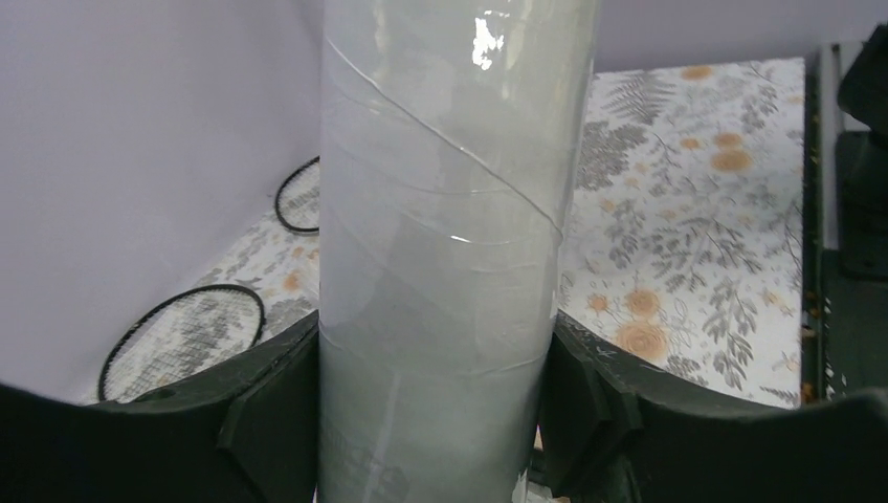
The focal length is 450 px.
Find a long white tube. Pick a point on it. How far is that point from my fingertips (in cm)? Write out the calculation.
Where the fingertips would meet: at (439, 313), depth ≈ 14.9 cm
Long white tube: at (458, 73), depth ≈ 7.8 cm
Ahead = object depth - fingertip depth = 7.8 - 14.9 = -7.1 cm
Right of the fingertips ≈ 0.4 cm
Down from the fingertips ≈ -5.1 cm
Distance = sqrt(ahead^2 + right^2 + down^2) = sqrt((-7.1)^2 + 0.4^2 + (-5.1)^2) = 8.8 cm
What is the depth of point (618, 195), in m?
0.51
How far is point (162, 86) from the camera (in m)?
0.59
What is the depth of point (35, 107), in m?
0.49
